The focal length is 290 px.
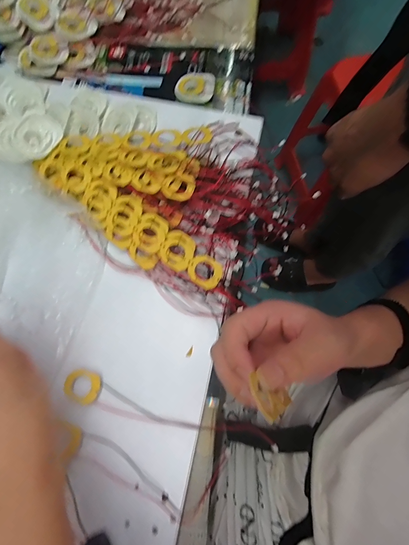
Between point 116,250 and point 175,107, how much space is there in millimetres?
230

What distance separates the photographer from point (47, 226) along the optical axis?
1.171 feet

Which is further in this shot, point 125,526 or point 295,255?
point 295,255

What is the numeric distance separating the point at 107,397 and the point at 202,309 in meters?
0.138

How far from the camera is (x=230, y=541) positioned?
1.494 feet

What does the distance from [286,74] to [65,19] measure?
104.1 cm

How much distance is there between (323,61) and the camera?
1.218 meters

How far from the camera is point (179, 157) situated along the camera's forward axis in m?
0.368

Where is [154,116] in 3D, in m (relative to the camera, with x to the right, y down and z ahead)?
(-0.069, -0.218, 0.409)

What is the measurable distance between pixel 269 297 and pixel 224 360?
0.916 meters

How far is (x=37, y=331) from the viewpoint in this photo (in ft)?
1.113

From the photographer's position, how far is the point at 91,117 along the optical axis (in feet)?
1.252

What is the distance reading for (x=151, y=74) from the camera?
18.36 inches

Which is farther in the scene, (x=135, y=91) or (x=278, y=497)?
(x=135, y=91)

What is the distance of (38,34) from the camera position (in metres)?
0.448

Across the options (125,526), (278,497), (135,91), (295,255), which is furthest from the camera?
(295,255)

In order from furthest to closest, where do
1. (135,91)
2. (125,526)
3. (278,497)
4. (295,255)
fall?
(295,255) → (135,91) → (278,497) → (125,526)

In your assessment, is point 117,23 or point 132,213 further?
point 117,23

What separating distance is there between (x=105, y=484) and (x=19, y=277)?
0.247 m

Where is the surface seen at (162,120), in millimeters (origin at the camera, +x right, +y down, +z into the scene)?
(-61, -218, 418)

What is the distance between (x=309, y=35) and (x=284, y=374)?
1338mm

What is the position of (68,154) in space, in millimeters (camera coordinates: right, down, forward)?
(-173, -151, 373)

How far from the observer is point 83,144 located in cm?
37.4
